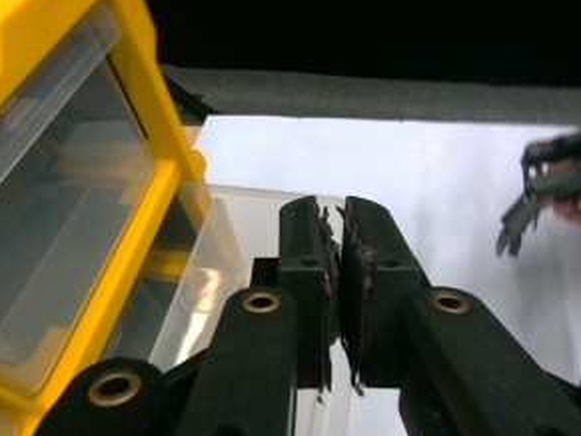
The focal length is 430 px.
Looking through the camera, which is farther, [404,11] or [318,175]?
[404,11]

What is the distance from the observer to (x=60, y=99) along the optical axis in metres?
0.134

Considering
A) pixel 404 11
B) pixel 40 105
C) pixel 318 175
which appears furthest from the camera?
pixel 404 11

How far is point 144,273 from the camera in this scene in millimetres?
291

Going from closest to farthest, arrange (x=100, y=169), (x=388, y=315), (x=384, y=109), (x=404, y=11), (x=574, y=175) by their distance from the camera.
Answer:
(x=388, y=315) < (x=100, y=169) < (x=574, y=175) < (x=404, y=11) < (x=384, y=109)

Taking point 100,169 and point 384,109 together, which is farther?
point 384,109

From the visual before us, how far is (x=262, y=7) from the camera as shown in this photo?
131.4cm

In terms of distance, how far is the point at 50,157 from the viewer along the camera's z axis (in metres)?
0.147

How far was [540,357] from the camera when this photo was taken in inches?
13.42

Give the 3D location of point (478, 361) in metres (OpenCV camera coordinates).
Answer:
(0.025, 0.019, 0.057)

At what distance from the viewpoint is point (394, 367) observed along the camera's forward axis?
7.9 centimetres

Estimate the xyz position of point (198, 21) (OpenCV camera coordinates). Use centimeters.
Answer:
(-29.7, -63.7, 139.4)

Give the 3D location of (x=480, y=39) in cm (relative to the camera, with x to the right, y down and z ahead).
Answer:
(55.1, -51.9, 125.4)

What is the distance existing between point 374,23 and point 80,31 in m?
1.289

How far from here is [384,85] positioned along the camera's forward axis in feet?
4.697

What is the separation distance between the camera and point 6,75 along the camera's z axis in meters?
0.114

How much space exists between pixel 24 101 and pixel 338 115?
50.98 inches

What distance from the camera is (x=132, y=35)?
16.4 centimetres

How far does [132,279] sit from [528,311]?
1.075 feet

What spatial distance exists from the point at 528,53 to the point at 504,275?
1142mm

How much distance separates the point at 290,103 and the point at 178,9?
18.16 inches

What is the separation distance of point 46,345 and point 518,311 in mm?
354

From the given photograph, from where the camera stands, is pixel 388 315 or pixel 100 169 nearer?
pixel 388 315
